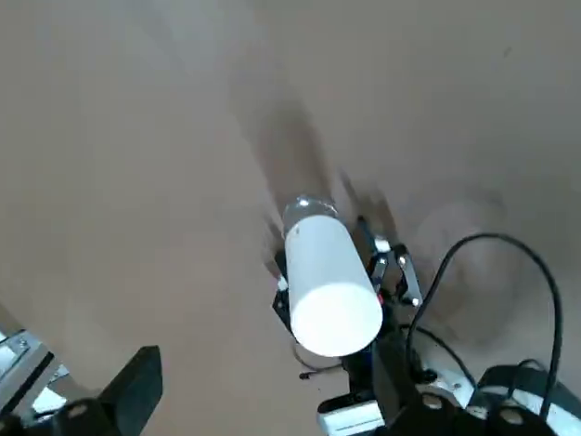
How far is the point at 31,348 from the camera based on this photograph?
43.1 cm

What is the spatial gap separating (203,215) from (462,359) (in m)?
0.377

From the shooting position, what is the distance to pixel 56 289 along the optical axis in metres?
0.409

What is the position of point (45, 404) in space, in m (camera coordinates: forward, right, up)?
(0.468, -0.322, -0.246)

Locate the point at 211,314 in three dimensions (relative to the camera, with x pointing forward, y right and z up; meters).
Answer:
(0.429, -0.095, -0.116)

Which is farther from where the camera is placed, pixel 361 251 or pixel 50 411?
pixel 50 411

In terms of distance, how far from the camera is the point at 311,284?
22.9 centimetres

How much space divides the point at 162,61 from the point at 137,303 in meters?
0.268

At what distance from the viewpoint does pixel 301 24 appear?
31.8 cm

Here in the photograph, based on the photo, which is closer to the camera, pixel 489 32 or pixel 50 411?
pixel 489 32

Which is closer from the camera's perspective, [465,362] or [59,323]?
[59,323]

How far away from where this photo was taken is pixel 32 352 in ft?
1.406

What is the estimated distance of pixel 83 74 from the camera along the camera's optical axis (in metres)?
0.326

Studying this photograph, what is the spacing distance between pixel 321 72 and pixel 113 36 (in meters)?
0.188

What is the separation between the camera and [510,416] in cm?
9.0

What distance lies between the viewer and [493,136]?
0.361 meters

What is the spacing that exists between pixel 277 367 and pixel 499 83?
0.406 metres

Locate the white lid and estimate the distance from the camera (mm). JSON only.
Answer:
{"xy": [330, 288], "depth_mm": 221}
